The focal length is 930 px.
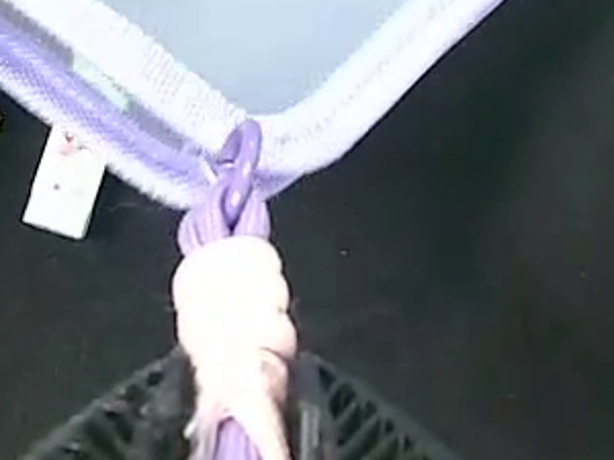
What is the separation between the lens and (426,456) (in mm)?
109

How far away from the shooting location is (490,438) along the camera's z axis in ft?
0.937

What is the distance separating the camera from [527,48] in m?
0.294

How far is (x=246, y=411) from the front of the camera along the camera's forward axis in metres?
0.121

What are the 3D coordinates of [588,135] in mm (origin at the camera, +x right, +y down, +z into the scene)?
(89, -30, 297)

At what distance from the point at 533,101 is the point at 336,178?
0.224ft

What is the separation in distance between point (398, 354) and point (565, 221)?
0.069 metres

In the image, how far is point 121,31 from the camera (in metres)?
0.197

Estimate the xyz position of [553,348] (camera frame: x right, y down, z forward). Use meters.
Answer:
(0.077, 0.037, 0.292)

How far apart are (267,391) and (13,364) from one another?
0.505 feet

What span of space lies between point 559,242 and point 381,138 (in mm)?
66

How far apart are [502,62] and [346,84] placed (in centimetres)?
10.9

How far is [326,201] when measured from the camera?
27.8 cm

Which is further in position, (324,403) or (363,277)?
(363,277)

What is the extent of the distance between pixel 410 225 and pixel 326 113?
0.096 meters

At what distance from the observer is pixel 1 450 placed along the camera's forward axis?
0.254 metres

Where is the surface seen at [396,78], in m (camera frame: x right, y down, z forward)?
(0.019, -0.033, 0.203)

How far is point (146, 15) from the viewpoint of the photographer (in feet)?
0.816

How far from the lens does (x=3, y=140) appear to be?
0.851 feet

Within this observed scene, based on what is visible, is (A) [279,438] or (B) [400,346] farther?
(B) [400,346]
